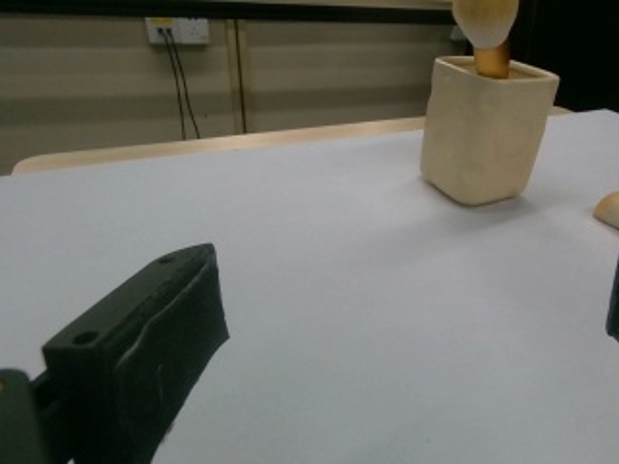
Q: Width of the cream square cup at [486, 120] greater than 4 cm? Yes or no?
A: Yes
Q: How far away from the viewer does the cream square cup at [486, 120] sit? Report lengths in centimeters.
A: Approx. 31.6 cm
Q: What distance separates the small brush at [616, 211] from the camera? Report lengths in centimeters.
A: Approx. 34.8 cm
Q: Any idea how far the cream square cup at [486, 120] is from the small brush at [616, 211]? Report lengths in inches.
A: Approx. 5.5 in
